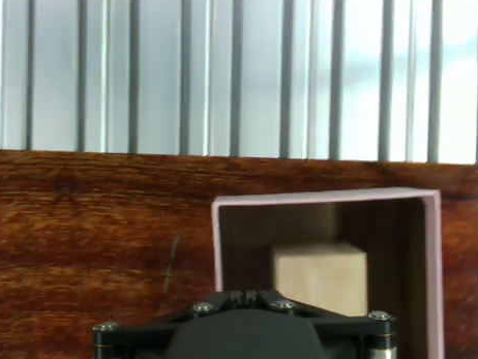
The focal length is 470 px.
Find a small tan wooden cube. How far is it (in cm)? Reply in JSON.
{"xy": [320, 280], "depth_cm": 31.3}
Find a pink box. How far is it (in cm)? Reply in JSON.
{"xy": [384, 219], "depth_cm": 37.5}
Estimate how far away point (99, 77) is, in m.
0.37
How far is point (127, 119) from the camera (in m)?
0.37
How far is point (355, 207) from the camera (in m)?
0.38
